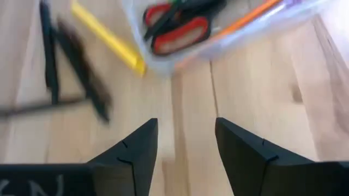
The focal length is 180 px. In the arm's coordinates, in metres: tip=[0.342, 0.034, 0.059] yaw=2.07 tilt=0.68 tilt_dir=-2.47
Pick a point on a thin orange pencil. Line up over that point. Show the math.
Thin orange pencil: pixel (248, 19)
Going straight down, the gripper lands at: (193, 137)
Gap right in the picture ≈ 0.065 m
Gap up in the picture ≈ 0.127 m
Picture right, in the arm's axes = (cos(yaw), sin(yaw)) = (cos(2.07), sin(2.07)) = (-0.479, 0.878)
Picture up, in the arm's axes = (-sin(yaw), cos(yaw)) = (-0.878, -0.479)
Move = gap right * picture right + gap up * picture up = 0.065 * (-0.479, 0.878) + 0.127 * (-0.878, -0.479) = (-0.143, -0.004) m
Target = tip + move = (0.342, 0.034) + (-0.143, -0.004) = (0.199, 0.030) m
Length of the move = sqrt((-0.143)^2 + (-0.004)^2) = 0.143 m
Lined up before moving (within 0.02 m)? 0.143 >= 0.02, so no
